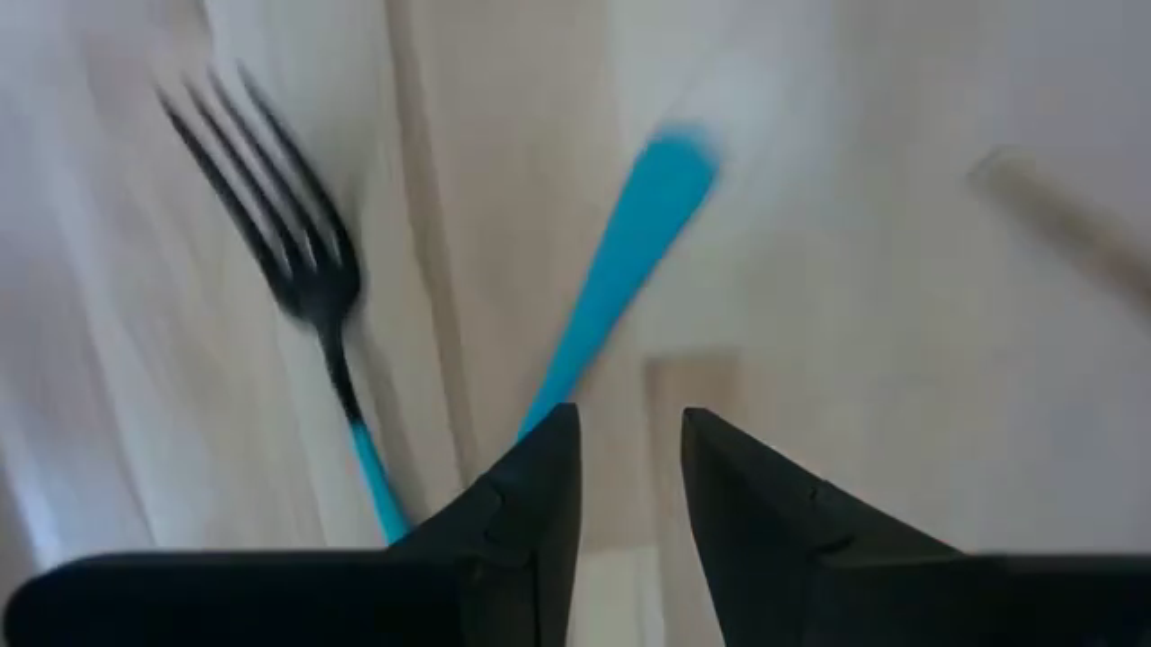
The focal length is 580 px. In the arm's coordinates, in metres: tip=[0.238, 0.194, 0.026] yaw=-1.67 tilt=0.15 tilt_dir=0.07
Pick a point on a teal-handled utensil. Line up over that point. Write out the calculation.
Teal-handled utensil: at (669, 182)
Where the gripper would land: (625, 375)
Offset right in the image: about 0.010 m
Offset up in the image: about 0.047 m
Image right, in the arm's axes = (cos(yaw), sin(yaw)) = (cos(-1.67), sin(-1.67)) = (-0.099, -0.995)
Image up, in the arm's axes = (-sin(yaw), cos(yaw)) = (0.995, -0.099)
Move = offset right * image right + offset up * image up = 0.010 * (-0.099, -0.995) + 0.047 * (0.995, -0.099) = (0.046, -0.015) m
Goal = tip + move = (0.238, 0.194) + (0.046, -0.015) = (0.284, 0.179) m
Distance to move = sqrt(0.046^2 + (-0.015)^2) = 0.048 m
Lined up before moving (within 0.02 m)? 0.048 >= 0.02, so no
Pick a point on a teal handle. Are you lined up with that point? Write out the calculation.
Teal handle: at (365, 452)
Where the gripper would land: (625, 375)
Offset right in the image: about -0.064 m
Offset up in the image: about -0.018 m
Image right, in the arm's axes = (cos(yaw), sin(yaw)) = (cos(-1.67), sin(-1.67)) = (-0.099, -0.995)
Image up, in the arm's axes = (-sin(yaw), cos(yaw)) = (0.995, -0.099)
Move = offset right * image right + offset up * image up = -0.064 * (-0.099, -0.995) + (-0.018) * (0.995, -0.099) = (-0.012, 0.065) m
Goal = tip + move = (0.238, 0.194) + (-0.012, 0.065) = (0.226, 0.259) m
Distance to move = sqrt((-0.012)^2 + 0.065^2) = 0.066 m
Lined up (within 0.02 m)? 0.066 >= 0.02, so no
